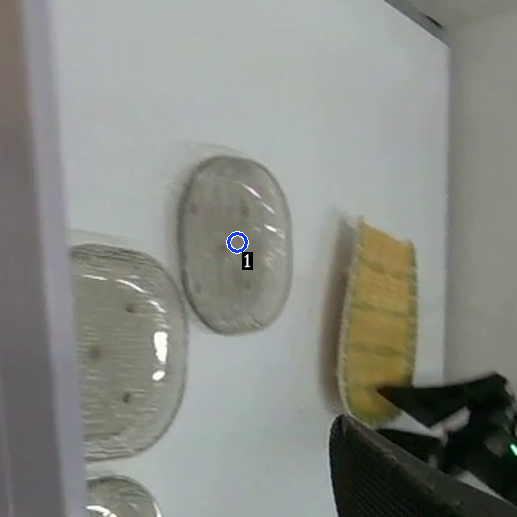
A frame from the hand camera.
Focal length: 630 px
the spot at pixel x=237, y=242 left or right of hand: right
